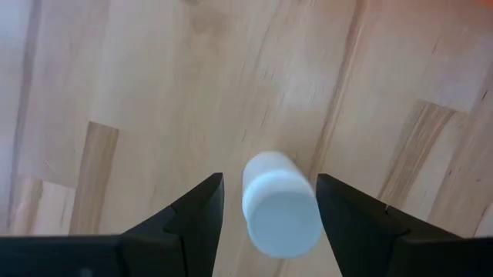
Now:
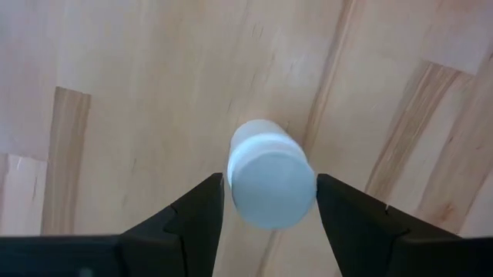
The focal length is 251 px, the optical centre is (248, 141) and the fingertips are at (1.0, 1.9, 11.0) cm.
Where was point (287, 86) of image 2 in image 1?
[296, 121]
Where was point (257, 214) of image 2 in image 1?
[270, 243]
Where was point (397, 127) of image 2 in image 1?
[398, 160]
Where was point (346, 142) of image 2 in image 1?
[350, 173]
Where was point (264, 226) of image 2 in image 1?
[276, 255]
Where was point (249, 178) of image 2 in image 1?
[262, 211]
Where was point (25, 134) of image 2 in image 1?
[59, 163]
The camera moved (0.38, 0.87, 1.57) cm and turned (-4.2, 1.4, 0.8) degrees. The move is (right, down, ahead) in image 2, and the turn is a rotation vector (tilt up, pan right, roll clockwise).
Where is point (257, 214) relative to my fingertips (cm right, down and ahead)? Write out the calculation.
Match in image 1: (270, 243)
Lens distortion: small
Without the rotation = (270, 243) rotated by (4.2, -1.4, -0.8) degrees = (265, 222)
Parallax in x = 265 - 257 = 8 px, too small to triangulate
Depth: about 10.4 cm
Right of the camera = (x - centre x) * depth / focal length = (257 - 248) * 10.4 / 251 = 0.4 cm
Down from the camera = (y - centre y) * depth / focal length = (214 - 141) * 10.4 / 251 = 3.0 cm
From the fingertips = (right, down, depth) - fingertips = (0.4, 3.0, 10.4) - (1.0, 1.9, 11.0) = (-0.6, 1.1, -0.6) cm
Is that point where the fingertips would close? yes
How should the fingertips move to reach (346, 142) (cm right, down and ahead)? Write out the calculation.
Match in image 1: (350, 173)
Lens distortion: small
Without the rotation = (350, 173) rotated by (4.2, -1.4, -0.8) degrees = (343, 153)
Parallax in y = 153 - 142 = 11 px
Pixels from centre = 153 - 141 = 12 px
Depth = (focal length * move down - pixels from centre * move ahead) / parallax = (251 * 0.87 - 12 * 1.57) / 11 = (218.37 - 18.84) / 11 = 199.53 / 11 = 18.1 cm
Right of the camera = (x - centre x) * depth / focal length = (346 - 248) * 18.1 / 251 = 7.1 cm
Down from the camera = (y - centre y) * depth / focal length = (142 - 141) * 18.1 / 251 = 0.1 cm
From the fingertips = (right, down, depth) - fingertips = (7.1, 0.1, 18.1) - (1.0, 1.9, 11.0) = (6.1, -1.8, 7.1) cm
Is that point where the fingertips would close? no
